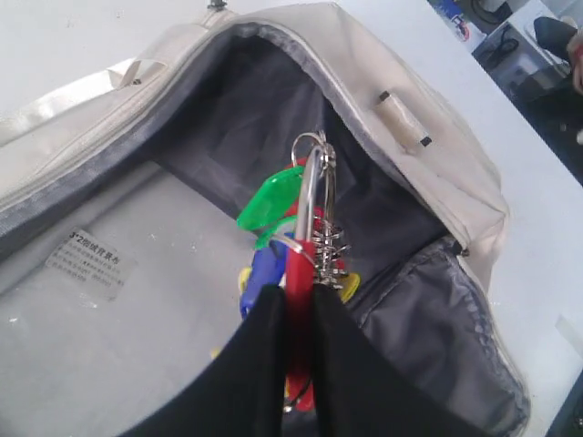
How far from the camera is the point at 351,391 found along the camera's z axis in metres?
0.070

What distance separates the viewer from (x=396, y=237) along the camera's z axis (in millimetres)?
330

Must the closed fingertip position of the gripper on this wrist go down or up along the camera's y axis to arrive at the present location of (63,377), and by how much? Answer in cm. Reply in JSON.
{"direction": "down", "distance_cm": 7.8}

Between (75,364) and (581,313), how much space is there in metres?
0.559

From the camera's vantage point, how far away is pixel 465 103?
651 millimetres

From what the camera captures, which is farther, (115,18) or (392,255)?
(115,18)

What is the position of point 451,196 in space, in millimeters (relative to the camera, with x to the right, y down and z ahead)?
(104, -1, 290)

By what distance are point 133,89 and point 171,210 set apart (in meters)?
0.111

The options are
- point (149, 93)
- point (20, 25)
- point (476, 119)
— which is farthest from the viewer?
point (476, 119)

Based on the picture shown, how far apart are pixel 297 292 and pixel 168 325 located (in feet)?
0.786

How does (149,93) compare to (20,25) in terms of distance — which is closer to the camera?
(149,93)

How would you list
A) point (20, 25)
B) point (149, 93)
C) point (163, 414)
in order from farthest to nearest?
point (20, 25) > point (149, 93) > point (163, 414)

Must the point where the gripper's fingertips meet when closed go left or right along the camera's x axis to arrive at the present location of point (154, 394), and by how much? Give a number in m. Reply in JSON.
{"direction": "left", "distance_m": 0.089}

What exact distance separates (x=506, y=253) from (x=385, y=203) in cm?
30.0

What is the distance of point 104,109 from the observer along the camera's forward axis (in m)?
0.260

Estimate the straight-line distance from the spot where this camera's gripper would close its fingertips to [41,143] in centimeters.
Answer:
20.5

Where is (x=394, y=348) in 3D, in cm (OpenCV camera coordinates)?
(7.5, 10.8, 32.4)

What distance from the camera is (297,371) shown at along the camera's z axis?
0.350ft

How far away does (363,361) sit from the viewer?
80 mm

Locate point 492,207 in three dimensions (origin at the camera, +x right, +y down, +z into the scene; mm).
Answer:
(137, 6, 306)

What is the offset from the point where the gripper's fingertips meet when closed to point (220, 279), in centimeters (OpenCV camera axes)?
(-5.5, 3.1, 22.7)

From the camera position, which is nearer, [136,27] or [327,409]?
[327,409]

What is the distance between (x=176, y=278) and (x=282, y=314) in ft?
0.820

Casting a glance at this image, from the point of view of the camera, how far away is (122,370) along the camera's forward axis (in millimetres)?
294

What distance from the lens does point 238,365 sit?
0.079 meters

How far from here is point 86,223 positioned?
0.319 m

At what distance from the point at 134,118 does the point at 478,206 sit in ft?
0.733
